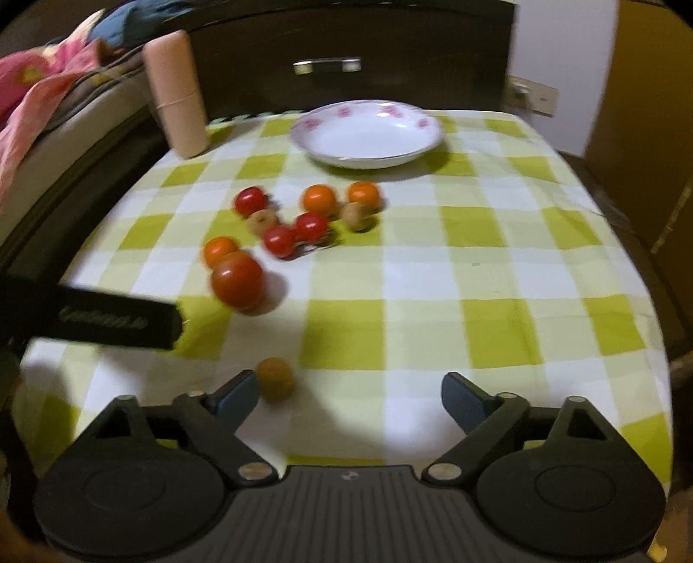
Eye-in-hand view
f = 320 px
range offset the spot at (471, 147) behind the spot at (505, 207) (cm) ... 7.4
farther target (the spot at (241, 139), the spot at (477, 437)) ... spot at (241, 139)
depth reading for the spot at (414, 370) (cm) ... 20.3
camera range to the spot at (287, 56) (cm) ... 39.0
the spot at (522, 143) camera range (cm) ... 37.1
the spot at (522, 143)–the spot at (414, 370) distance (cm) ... 37.7
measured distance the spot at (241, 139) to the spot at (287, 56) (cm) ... 15.6
